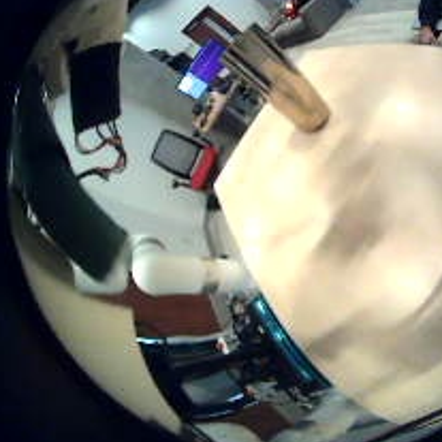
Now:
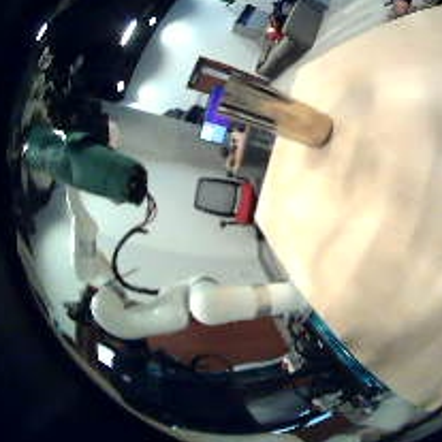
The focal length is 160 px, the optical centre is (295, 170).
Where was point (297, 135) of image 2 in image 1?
[293, 112]
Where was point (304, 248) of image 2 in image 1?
[264, 229]
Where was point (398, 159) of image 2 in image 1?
[386, 167]
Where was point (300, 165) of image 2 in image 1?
[283, 143]
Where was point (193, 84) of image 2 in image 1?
[189, 31]
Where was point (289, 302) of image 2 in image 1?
[237, 282]
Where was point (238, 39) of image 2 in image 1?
[252, 2]
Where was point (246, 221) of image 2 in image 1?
[200, 186]
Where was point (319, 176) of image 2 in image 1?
[299, 160]
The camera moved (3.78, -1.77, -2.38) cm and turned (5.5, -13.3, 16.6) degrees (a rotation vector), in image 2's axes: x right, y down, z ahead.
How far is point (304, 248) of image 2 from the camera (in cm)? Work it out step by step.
In image 1: (264, 229)
Lens distortion: too large to triangulate
Depth by eye ≈ 39.8 cm
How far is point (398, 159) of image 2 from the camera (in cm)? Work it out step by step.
In image 1: (386, 167)
Lens distortion: too large to triangulate
Depth by eye ≈ 24.6 cm
